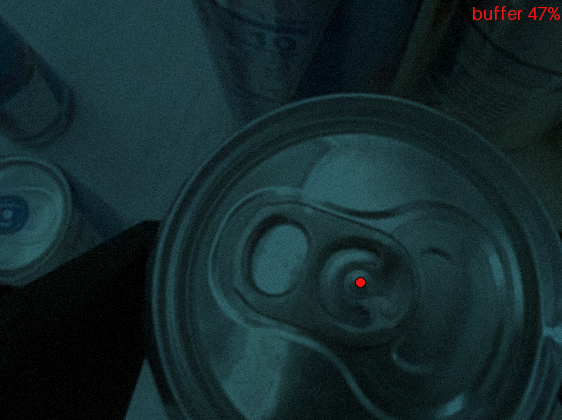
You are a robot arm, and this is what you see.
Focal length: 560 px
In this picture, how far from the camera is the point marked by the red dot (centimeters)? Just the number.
7.1

